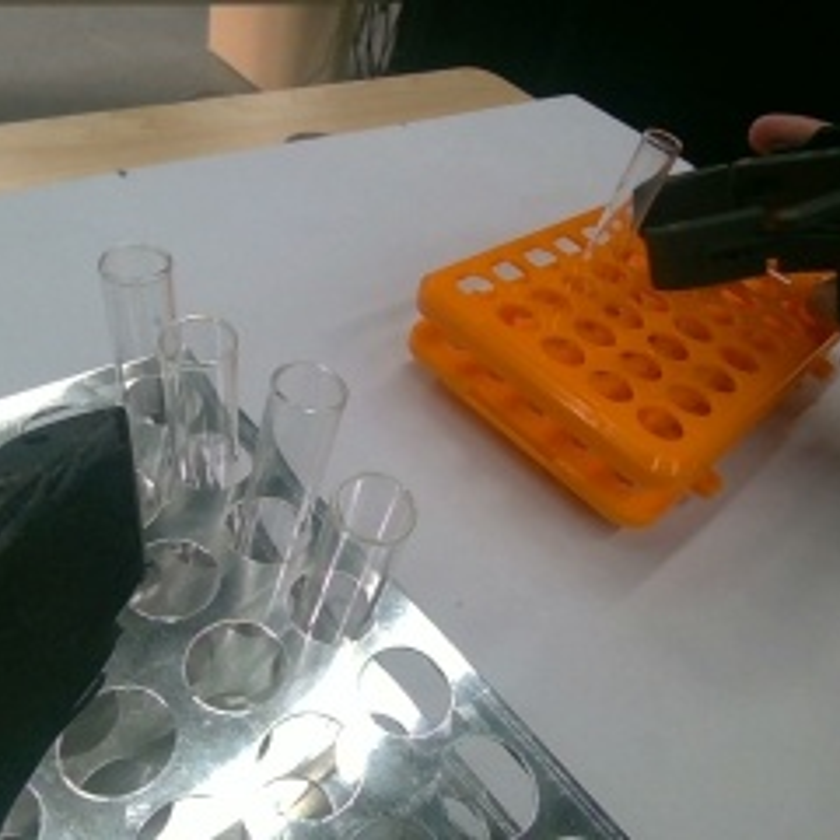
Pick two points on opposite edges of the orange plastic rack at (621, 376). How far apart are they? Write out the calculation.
Physical span ≈ 12.6 cm
Edges: (532, 234), (745, 431)
Span in the image = √((745 − 532)² + (431 − 234)²) = 290 px
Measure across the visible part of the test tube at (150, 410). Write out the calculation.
Physical span ≈ 5.6 cm
Edges: (132, 247), (161, 504)
Span in the image = √((161 − 132)² + (504 − 247)²) = 259 px
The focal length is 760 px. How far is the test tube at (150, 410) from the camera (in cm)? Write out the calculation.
Distance from the camera = focal length × physical span ÷ span in the image = 760 × 5.6 ÷ 259 = 16.4 cm
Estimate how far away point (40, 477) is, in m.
0.07
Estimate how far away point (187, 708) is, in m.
0.13
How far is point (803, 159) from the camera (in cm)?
29.9
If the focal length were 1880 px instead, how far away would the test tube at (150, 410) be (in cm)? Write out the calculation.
Distance from the camera = focal length × physical span ÷ span in the image = 1880 × 5.6 ÷ 259 = 40.6 cm
